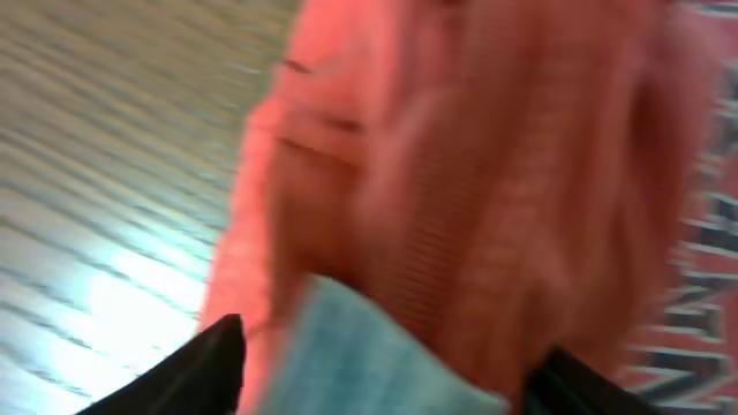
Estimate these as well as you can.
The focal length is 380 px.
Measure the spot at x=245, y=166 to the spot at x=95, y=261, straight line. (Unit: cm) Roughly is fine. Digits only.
6
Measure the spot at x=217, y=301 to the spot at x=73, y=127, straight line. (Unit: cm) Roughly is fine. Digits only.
8
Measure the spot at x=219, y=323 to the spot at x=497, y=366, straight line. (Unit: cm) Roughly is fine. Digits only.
6
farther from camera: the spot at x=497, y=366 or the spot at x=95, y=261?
spot at x=95, y=261
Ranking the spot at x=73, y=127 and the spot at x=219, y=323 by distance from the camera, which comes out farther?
spot at x=73, y=127
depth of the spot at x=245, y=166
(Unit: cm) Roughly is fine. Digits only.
13
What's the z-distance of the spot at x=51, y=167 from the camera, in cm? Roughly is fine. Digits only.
13
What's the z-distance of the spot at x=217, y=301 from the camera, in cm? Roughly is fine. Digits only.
14
